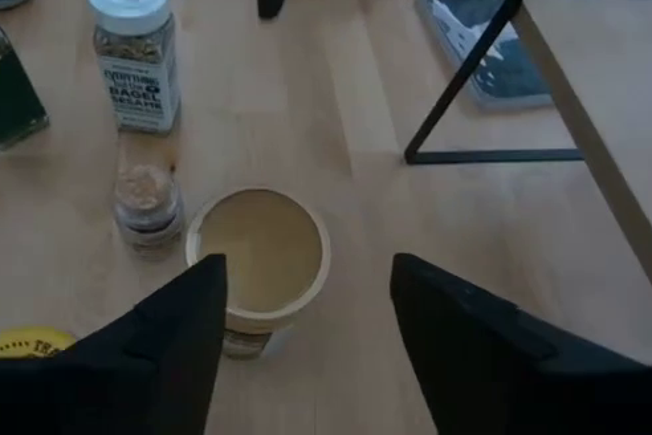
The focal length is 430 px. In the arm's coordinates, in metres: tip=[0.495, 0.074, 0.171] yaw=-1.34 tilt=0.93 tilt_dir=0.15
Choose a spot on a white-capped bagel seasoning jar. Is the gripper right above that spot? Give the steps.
White-capped bagel seasoning jar: pixel (131, 51)
Where the gripper would land: (257, 382)
Offset right in the picture ≈ -0.085 m
Offset up in the picture ≈ 0.166 m
Picture right, in the arm's axes = (cos(yaw), sin(yaw)) = (cos(-1.34), sin(-1.34)) = (0.229, -0.973)
Picture up, in the arm's axes = (-sin(yaw), cos(yaw)) = (0.973, 0.229)
Move = offset right × picture right + offset up × picture up = -0.085 × (0.229, -0.973) + 0.166 × (0.973, 0.229) = (0.142, 0.121) m
Goal = tip + move = (0.495, 0.074) + (0.142, 0.121) = (0.637, 0.195) m
Length of the move = √(0.142² + 0.121²) = 0.187 m
Lined up (within 0.02 m)? 0.187 ≥ 0.02, so no
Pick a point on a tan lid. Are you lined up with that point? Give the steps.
Tan lid: pixel (256, 252)
Where the gripper would land: (257, 382)
Offset right in the picture ≈ -0.010 m
Offset up in the picture ≈ 0.031 m
Picture right, in the arm's axes = (cos(yaw), sin(yaw)) = (cos(-1.34), sin(-1.34)) = (0.229, -0.973)
Picture up, in the arm's axes = (-sin(yaw), cos(yaw)) = (0.973, 0.229)
Move = offset right × picture right + offset up × picture up = -0.010 × (0.229, -0.973) + 0.031 × (0.973, 0.229) = (0.028, 0.017) m
Goal = tip + move = (0.495, 0.074) + (0.028, 0.017) = (0.523, 0.091) m
Length of the move = √(0.028² + 0.017²) = 0.033 m
Lined up (within 0.02 m)? 0.033 ≥ 0.02, so no
